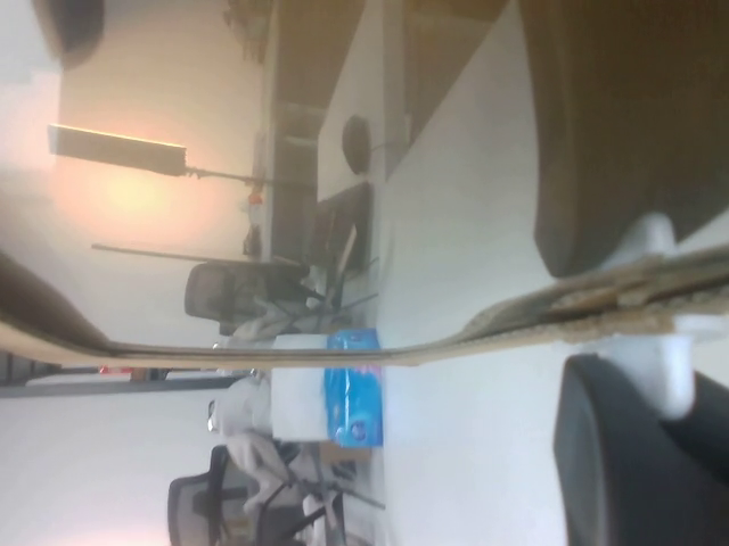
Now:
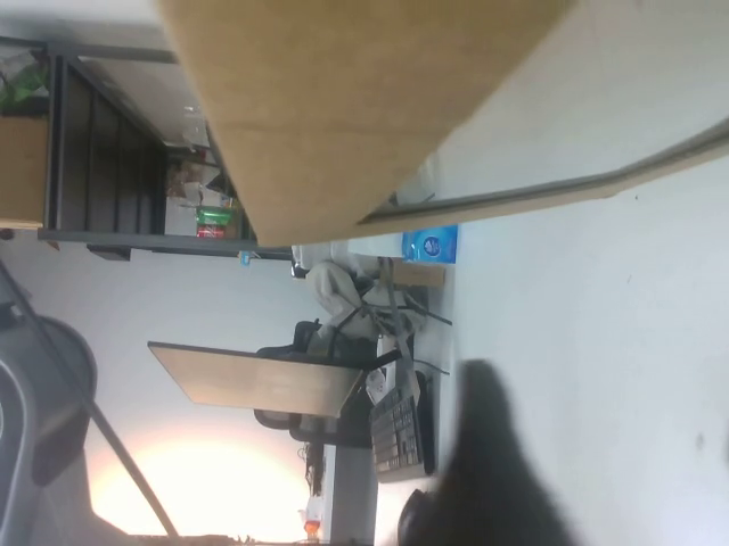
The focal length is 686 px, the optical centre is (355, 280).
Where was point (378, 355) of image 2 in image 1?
[306, 515]
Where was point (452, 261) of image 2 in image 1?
[379, 444]
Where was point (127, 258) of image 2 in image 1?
[22, 389]
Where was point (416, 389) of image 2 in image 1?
out of view
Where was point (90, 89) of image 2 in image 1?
out of view
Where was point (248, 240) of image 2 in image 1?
[159, 380]
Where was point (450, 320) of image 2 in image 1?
[382, 503]
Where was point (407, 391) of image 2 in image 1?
out of view
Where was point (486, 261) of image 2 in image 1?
[417, 460]
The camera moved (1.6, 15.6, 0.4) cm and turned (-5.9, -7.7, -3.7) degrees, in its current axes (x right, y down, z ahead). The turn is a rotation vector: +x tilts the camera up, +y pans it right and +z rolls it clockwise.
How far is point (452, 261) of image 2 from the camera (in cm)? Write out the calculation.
In image 1: (379, 444)
Lens distortion: small
Corrected for the turn = (379, 444) rotated by (5.9, 7.7, 3.7) degrees = (463, 377)
Shift in y = 377 - 261 = 116 px
Pixels from centre = 377 - 280 = 97 px
Depth = (focal length · move down - pixels from centre · move ahead) / shift = (686 · 15.6 - 97 · 0.4) / 116 = (10701.6 - 38.8) / 116 = 10662.8 / 116 = 91.9 cm
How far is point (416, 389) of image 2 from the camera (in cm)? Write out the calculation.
In image 1: out of view, so can't triangulate
Depth ≈ 104.4 cm
